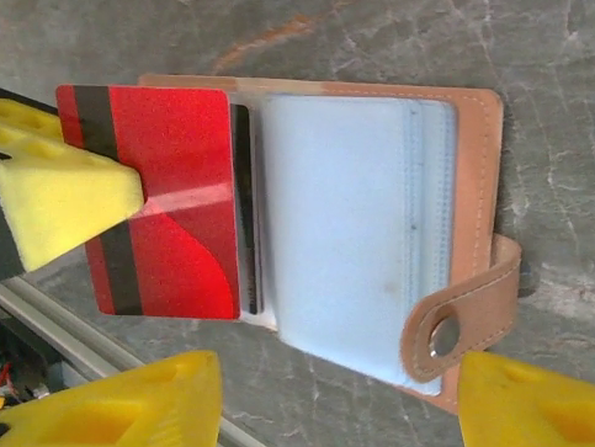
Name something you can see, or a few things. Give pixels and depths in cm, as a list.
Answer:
- card holder [488,148]: 12.5 cm
- red card [168,203]: 16.4 cm

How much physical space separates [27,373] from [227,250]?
1.109ft

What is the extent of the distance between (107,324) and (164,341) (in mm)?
62

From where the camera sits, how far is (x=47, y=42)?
27.2 cm

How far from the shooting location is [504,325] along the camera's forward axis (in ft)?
0.419

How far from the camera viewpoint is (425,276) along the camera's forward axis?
144 mm

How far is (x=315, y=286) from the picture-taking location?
170mm

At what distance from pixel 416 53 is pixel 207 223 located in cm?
8.7

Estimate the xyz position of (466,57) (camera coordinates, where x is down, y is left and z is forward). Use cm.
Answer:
(-4.6, -4.7, 12.7)

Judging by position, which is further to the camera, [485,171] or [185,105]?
[185,105]

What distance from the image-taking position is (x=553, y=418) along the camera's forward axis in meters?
0.069

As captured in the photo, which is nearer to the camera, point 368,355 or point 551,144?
point 551,144

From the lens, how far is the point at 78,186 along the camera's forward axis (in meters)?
0.148

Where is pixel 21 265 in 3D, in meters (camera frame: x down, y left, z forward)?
(0.012, 0.081, 0.149)

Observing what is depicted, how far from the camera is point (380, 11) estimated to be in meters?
0.140

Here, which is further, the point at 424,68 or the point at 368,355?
the point at 368,355

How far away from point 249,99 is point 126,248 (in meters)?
0.068

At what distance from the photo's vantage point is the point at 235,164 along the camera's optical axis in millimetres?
177
